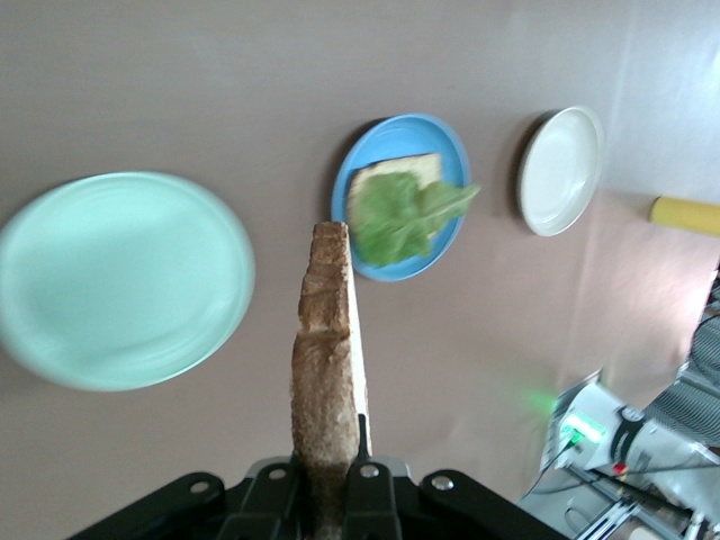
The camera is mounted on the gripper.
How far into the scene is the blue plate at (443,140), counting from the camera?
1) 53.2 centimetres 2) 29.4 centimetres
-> 1
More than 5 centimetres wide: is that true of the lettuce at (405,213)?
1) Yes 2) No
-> 1
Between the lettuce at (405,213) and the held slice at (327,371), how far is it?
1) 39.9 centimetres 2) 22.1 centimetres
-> 1
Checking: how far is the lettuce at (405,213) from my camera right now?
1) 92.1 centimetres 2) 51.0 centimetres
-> 2
